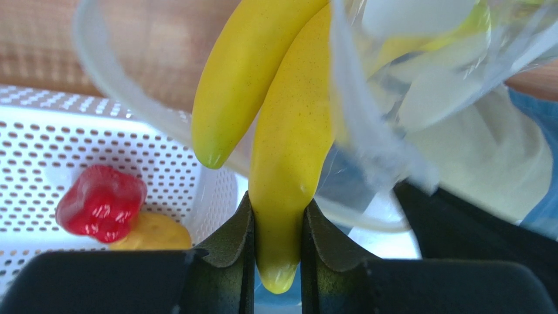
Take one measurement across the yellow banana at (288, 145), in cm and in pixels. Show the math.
Real size ≈ 3.1 cm
Edge pixels: (254, 137), (326, 154)
Apparent size = √((326 − 254)² + (154 − 137)²) = 74 px
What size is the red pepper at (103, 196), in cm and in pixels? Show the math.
Real size ≈ 7.2 cm
Edge pixels: (85, 234), (117, 170)
Apparent size = √((117 − 85)² + (234 − 170)²) = 72 px
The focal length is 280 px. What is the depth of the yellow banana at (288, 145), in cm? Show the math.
Distance from the camera = focal length × real size / apparent size = 280 × 3.1 / 74 = 11.7 cm
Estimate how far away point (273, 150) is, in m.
0.113
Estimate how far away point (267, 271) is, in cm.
12.4
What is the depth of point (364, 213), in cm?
28.5
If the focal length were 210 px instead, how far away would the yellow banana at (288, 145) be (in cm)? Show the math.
Distance from the camera = focal length × real size / apparent size = 210 × 3.1 / 74 = 8.8 cm
